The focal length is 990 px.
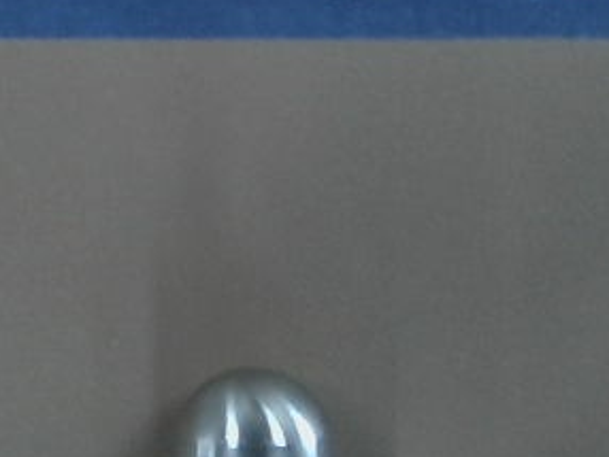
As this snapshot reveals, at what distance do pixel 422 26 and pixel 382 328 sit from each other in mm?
52

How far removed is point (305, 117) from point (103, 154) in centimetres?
3.5

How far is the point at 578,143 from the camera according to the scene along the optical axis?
6.93 inches

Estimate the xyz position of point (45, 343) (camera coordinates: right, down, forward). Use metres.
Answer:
(-0.044, 0.020, 0.166)

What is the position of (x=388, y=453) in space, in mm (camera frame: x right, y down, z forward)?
(14, 38, 176)

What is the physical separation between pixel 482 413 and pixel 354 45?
0.066 m

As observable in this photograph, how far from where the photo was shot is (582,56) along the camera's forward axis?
0.574 feet

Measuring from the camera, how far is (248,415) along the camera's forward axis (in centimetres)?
15.9

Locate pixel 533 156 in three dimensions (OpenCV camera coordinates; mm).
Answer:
(38, -13, 175)

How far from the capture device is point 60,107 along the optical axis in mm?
163

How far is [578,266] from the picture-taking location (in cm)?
17.8

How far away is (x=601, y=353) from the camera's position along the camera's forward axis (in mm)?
180

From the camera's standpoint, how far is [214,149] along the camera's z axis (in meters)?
0.167

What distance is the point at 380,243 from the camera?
0.173 metres

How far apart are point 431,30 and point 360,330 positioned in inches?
2.06

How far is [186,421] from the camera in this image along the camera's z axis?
0.550 ft

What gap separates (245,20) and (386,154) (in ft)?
0.108

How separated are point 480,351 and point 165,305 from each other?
0.177 feet
